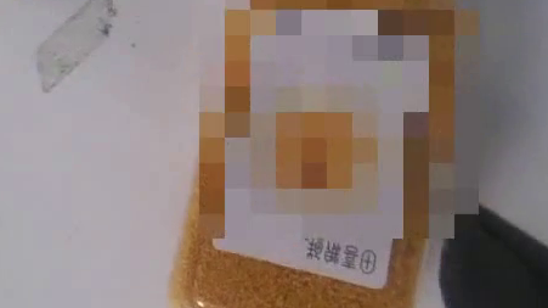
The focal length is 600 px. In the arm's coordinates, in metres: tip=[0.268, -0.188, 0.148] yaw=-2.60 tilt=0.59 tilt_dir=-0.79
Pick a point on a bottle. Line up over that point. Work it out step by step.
Bottle: at (318, 188)
Spot straight below the gripper: (248, 233)
Offset right in the image ~ 0.023 m
Offset up in the image ~ 0.015 m
Image right, in the arm's axes = (cos(yaw), sin(yaw)) = (cos(-2.60), sin(-2.60)) = (-0.857, -0.516)
Image up, in the arm's axes = (-sin(yaw), cos(yaw)) = (0.516, -0.857)
Move = offset right * image right + offset up * image up = 0.023 * (-0.857, -0.516) + 0.015 * (0.516, -0.857) = (-0.012, -0.025) m
Target = tip + move = (0.268, -0.188) + (-0.012, -0.025) = (0.256, -0.213) m
Length of the move = sqrt((-0.012)**2 + (-0.025)**2) = 0.028 m
Lined up to begin with (within 0.02 m)? 0.028 >= 0.02, so no
